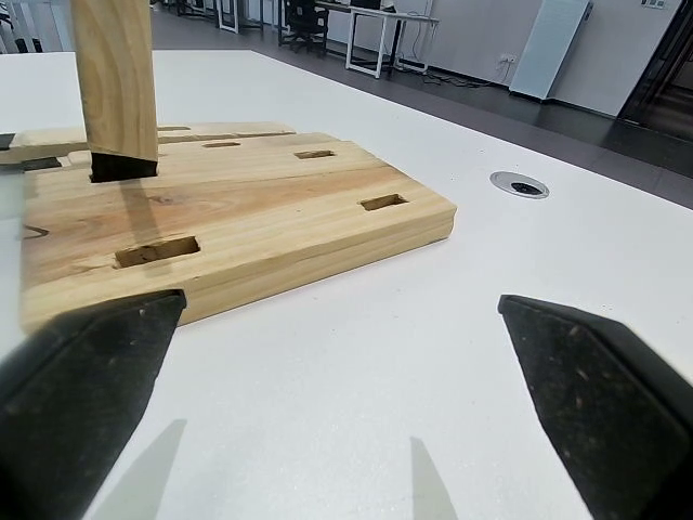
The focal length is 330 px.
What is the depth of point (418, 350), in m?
0.151
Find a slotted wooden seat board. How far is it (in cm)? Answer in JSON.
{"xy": [272, 207], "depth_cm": 18.2}
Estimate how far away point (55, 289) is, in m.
0.122
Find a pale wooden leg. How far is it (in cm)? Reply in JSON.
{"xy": [114, 88], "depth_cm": 15.3}
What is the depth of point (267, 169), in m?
0.216
